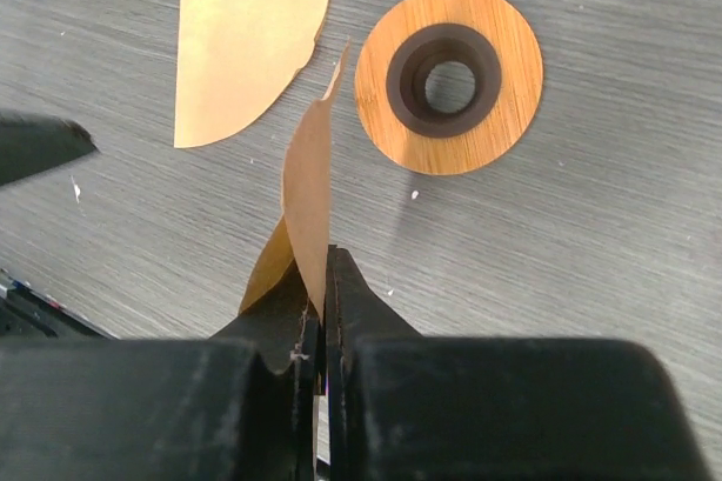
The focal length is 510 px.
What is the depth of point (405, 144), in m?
0.281
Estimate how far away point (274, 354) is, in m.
0.070
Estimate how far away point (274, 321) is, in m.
0.088
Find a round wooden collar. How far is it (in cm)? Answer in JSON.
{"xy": [454, 22], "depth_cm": 26.4}
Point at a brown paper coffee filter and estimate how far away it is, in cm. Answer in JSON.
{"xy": [249, 19], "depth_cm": 33.8}
